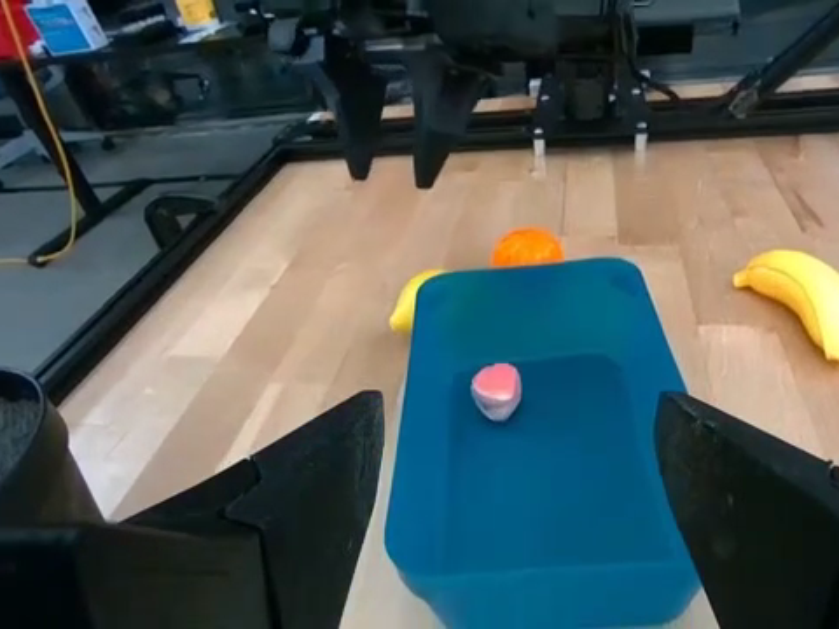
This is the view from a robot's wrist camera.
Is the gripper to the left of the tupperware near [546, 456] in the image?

yes

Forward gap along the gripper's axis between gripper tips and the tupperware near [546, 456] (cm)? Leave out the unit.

16.5

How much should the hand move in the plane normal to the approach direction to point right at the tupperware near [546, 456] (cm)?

2.9 right and 11.7 down

